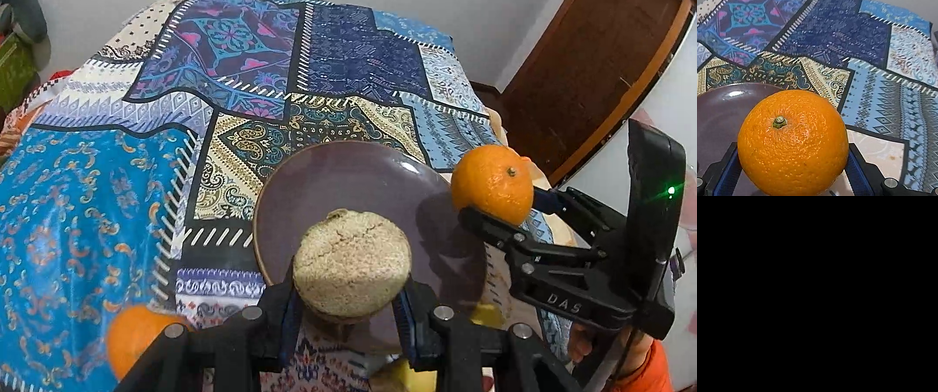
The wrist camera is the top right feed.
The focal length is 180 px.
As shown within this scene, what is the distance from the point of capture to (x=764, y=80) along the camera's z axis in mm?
266

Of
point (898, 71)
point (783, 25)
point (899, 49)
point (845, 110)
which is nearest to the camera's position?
point (845, 110)

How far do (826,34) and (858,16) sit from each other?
0.098 meters

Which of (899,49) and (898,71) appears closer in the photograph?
(898,71)

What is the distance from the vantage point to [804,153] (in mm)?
83

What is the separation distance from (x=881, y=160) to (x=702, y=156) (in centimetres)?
19.7

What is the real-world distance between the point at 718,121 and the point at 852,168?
0.563ft

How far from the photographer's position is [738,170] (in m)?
0.093

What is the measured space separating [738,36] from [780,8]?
0.136 meters

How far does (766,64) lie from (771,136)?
0.227 m

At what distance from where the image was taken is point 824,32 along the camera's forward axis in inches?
13.53

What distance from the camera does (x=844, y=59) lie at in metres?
0.303

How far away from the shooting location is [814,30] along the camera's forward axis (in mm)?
355

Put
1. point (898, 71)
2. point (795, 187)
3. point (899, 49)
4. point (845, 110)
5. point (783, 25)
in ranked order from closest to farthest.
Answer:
point (795, 187), point (845, 110), point (898, 71), point (899, 49), point (783, 25)

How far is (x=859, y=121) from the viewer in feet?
0.741

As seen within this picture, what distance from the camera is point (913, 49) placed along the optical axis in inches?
12.72

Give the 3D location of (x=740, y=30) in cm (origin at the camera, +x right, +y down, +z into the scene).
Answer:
(-15.2, -14.0, 33.2)

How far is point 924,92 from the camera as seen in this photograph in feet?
0.921

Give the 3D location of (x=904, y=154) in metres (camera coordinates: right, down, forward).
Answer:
(0.104, 0.065, 0.191)

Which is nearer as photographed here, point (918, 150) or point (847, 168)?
point (847, 168)

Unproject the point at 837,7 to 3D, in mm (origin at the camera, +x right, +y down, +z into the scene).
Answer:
(54, -217, 403)

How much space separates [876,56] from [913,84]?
8.3 centimetres

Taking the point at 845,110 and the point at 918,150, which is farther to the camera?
the point at 845,110
